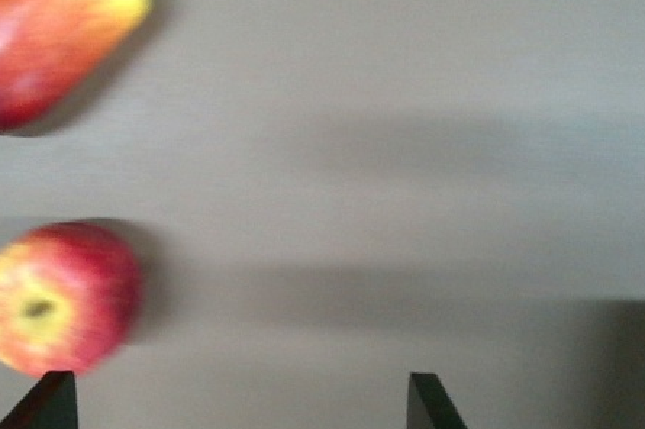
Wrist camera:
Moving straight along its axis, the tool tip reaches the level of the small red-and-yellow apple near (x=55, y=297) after 7.8 centimeters.
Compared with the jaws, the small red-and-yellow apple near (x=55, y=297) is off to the left.
